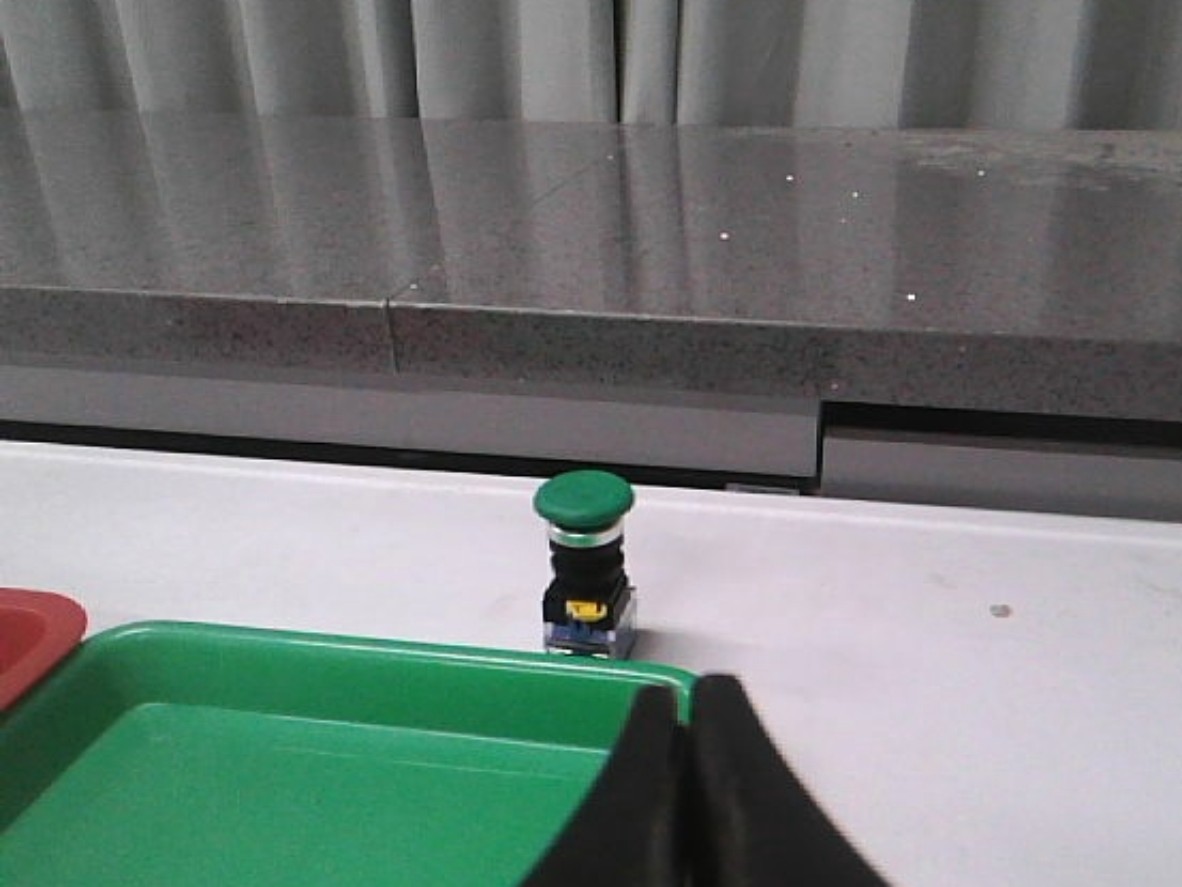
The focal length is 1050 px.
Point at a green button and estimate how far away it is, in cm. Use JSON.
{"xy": [586, 499], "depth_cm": 39.6}
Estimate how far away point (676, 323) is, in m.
0.52
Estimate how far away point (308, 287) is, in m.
0.57
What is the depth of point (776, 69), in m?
1.00
